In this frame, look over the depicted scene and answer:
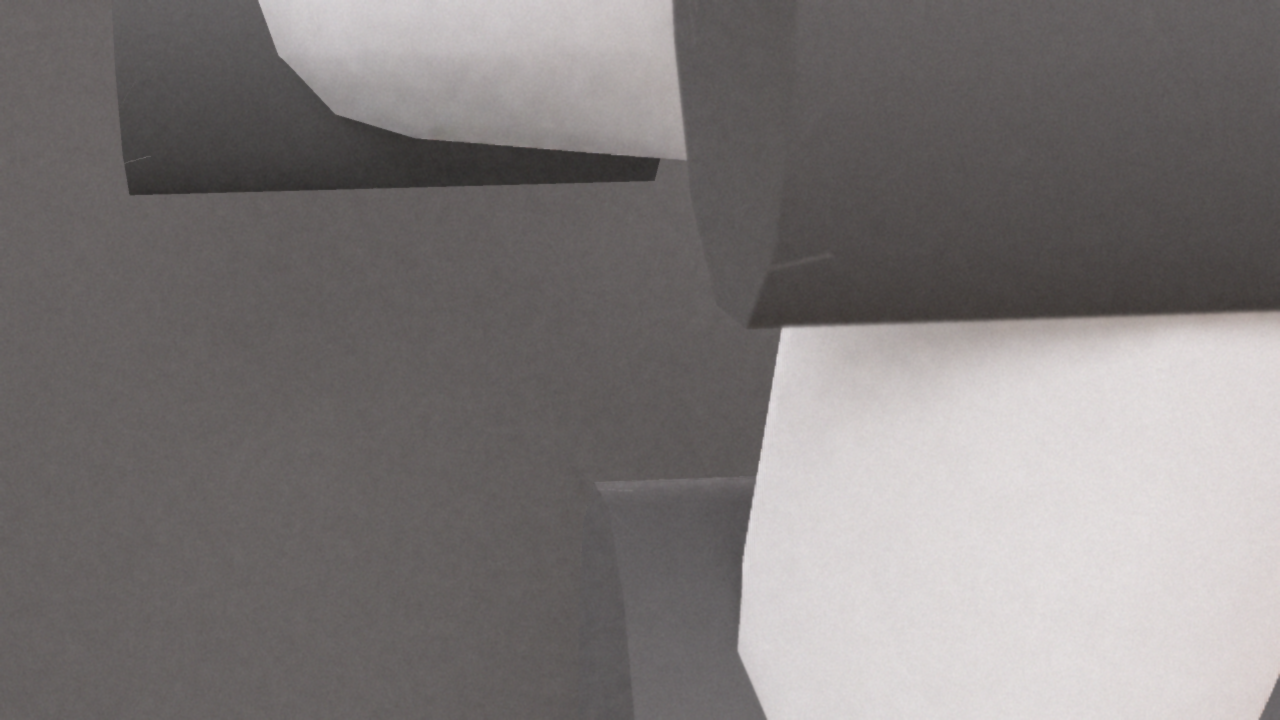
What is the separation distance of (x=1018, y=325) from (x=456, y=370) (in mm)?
528

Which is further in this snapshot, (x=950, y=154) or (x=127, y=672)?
(x=127, y=672)

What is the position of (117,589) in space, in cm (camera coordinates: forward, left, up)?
(71.8, 11.8, -5.2)

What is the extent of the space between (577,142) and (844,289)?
0.552 feet

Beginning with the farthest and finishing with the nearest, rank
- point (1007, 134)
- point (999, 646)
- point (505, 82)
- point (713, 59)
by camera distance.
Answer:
point (505, 82) > point (999, 646) > point (713, 59) > point (1007, 134)

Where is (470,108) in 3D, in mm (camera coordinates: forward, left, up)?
(428, 23, 34)

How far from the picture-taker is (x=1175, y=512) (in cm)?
29.6

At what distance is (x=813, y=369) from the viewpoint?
314mm

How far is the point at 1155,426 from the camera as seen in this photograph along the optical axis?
0.284 meters

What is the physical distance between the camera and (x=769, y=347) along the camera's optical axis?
2.669 ft

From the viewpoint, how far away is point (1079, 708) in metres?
0.325

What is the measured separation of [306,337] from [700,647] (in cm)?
45.6

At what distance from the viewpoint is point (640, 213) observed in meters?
0.870

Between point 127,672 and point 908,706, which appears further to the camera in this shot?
point 127,672

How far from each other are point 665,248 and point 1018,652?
541 millimetres

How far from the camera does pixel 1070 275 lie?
0.252 m

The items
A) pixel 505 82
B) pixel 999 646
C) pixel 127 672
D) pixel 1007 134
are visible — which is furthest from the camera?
pixel 127 672

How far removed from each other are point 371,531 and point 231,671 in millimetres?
60

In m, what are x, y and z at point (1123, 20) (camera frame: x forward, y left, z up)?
(0.231, -0.035, 0.025)

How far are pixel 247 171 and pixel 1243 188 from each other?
0.301 metres

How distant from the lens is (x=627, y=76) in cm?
35.1

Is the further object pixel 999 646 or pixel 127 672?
pixel 127 672

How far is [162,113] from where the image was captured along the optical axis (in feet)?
1.660
